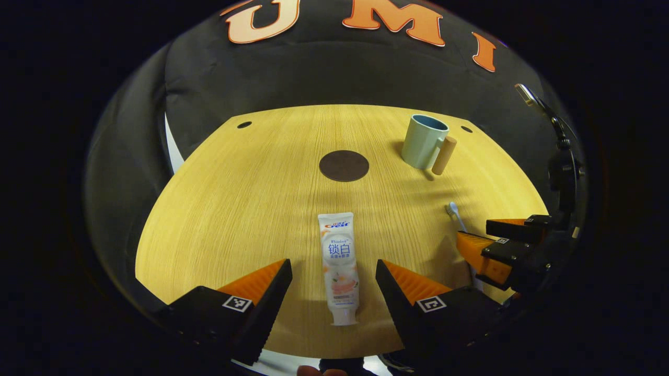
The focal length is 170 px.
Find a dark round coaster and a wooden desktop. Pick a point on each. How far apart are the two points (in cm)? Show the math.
Dark round coaster: at (344, 165), depth ≈ 31.1 cm
Wooden desktop: at (251, 198), depth ≈ 26.4 cm
Gap in the image plane ≈ 17.7 cm
Depth gap = 31.1 − 26.4 = 4.7 cm
Total distance = √(gap in the image plane² + depth gap²) = √(17.7² + 4.7²) = 18.3 cm
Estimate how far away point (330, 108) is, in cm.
53.0
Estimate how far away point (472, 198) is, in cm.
24.7
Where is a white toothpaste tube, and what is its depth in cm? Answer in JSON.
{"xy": [338, 263], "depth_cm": 17.3}
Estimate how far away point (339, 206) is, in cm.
25.0
